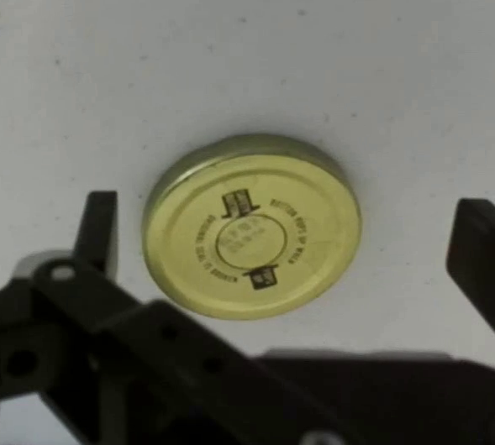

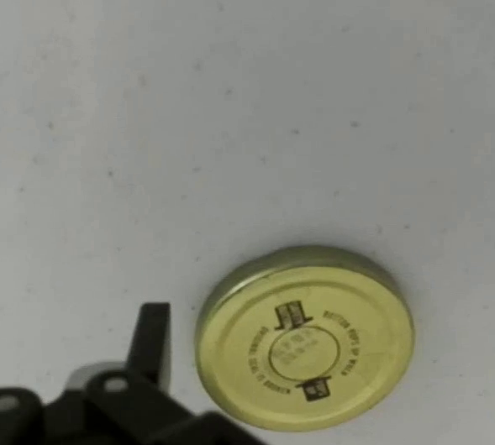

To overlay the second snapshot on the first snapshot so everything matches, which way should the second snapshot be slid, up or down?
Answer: up
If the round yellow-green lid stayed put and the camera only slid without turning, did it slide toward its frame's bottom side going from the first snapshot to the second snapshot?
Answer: no
